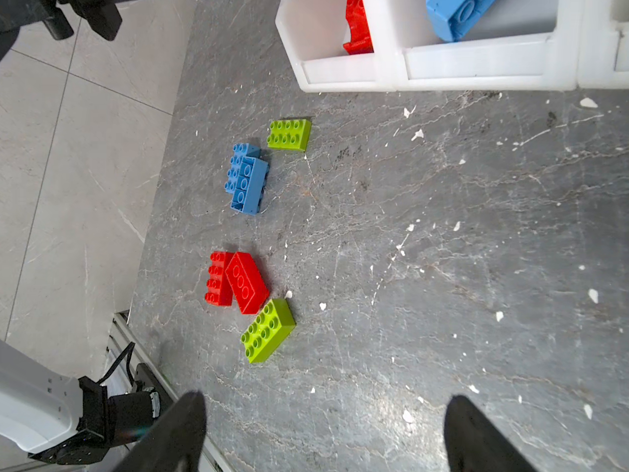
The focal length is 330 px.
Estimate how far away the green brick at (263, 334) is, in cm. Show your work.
Real size ≈ 6.8 cm
Edge pixels: (246, 355), (288, 306)
Apparent size = √((288 − 246)² + (355 − 306)²) = 65 px
Depth = focal length × real size ÷ apparent size = 330 × 6.8 ÷ 65 = 34.5 cm
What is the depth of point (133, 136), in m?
0.744
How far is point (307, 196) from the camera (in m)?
0.363
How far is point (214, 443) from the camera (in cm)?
40.5
